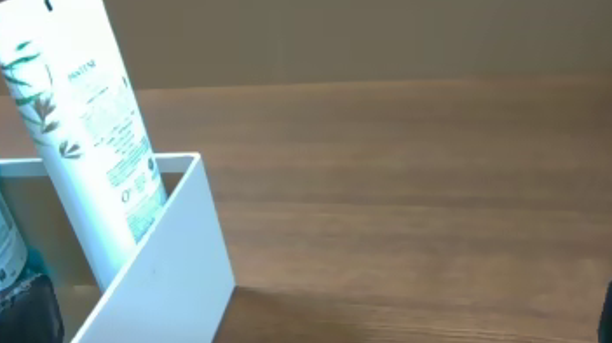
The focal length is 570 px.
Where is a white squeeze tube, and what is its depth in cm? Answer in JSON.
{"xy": [46, 28], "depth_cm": 24.8}
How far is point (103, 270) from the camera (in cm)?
29.4
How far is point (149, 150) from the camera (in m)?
0.302
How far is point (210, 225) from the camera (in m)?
0.334
